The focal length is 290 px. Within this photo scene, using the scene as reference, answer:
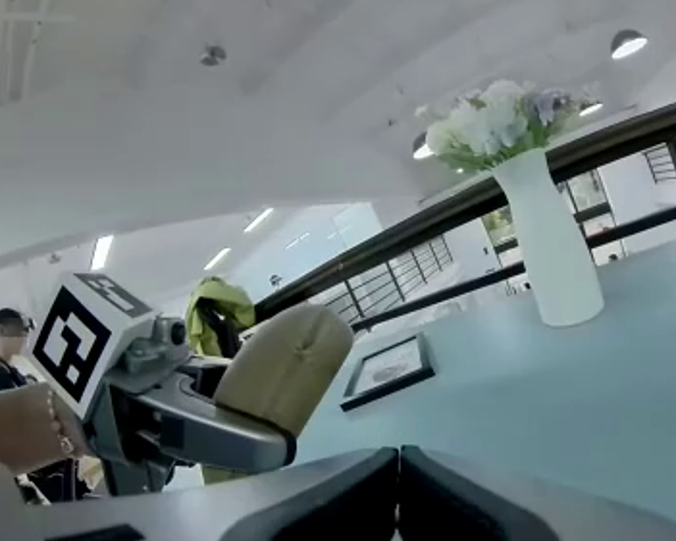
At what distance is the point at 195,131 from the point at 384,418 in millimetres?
3397

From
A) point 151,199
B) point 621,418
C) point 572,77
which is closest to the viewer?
point 621,418

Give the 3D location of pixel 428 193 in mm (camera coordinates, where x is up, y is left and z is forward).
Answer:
(1663, -1855, 5889)

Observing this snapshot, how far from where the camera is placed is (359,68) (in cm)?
339.4

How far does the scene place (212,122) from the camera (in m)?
3.03

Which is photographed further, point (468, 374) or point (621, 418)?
point (468, 374)

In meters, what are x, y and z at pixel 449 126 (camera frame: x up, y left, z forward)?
(0.191, -0.136, 0.342)

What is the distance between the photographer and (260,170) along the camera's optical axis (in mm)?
3585

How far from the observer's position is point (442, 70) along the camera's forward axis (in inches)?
140.86

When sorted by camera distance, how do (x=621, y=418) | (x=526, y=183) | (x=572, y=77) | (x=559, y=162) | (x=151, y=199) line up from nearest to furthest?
1. (x=621, y=418)
2. (x=526, y=183)
3. (x=559, y=162)
4. (x=151, y=199)
5. (x=572, y=77)

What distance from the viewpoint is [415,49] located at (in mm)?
3261

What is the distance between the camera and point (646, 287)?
10.50 inches

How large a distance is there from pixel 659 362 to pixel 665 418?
0.07 meters

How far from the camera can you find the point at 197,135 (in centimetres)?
291.3

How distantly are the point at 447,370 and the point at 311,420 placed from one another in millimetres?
241

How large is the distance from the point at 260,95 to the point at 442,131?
12.046 ft

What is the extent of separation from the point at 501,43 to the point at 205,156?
406.4 cm

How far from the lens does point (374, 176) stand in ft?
16.48

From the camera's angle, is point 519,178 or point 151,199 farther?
point 151,199

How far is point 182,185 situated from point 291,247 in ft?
9.46

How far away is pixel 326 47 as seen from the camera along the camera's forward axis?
9.795 ft

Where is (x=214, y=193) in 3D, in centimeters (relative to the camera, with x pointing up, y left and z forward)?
(83.3, 133.8, 313.9)
